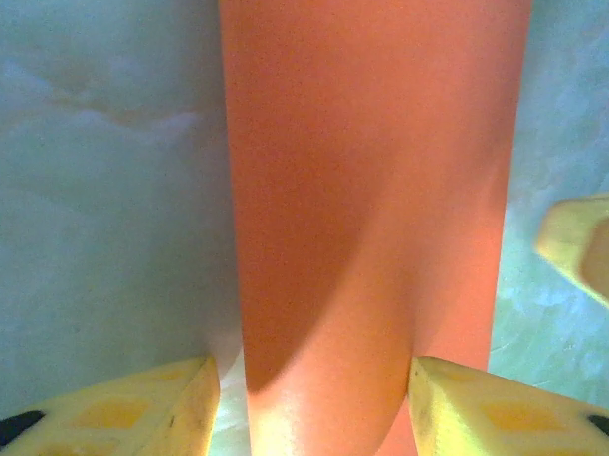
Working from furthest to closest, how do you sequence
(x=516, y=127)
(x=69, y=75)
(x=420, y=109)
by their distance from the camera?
(x=516, y=127), (x=420, y=109), (x=69, y=75)

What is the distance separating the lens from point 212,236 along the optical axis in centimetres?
8.6

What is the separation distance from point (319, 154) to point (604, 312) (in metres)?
0.19

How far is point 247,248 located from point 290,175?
1.9 centimetres

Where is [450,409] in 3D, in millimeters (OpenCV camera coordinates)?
(26, 32, 68)

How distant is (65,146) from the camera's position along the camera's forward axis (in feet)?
0.23

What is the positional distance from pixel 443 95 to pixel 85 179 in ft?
0.27

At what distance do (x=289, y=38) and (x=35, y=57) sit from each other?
4.4cm

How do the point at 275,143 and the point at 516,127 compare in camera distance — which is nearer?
the point at 275,143

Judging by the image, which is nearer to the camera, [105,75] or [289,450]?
[105,75]

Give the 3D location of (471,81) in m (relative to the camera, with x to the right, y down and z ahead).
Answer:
(0.043, -0.038, 0.101)

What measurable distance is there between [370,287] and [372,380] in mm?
26

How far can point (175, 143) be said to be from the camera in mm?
77

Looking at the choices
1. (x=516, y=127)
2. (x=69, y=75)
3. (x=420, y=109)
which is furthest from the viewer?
(x=516, y=127)

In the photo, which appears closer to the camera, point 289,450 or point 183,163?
point 183,163

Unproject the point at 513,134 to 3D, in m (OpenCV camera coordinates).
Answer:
(0.065, -0.029, 0.121)

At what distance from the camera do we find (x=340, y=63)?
82 mm

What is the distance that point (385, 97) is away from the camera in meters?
0.09

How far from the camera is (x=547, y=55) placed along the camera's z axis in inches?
4.79

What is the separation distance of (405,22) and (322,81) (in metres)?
0.03

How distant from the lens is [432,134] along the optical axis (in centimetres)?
9.8

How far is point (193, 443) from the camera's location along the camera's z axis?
0.08 m

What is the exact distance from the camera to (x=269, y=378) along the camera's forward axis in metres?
0.10
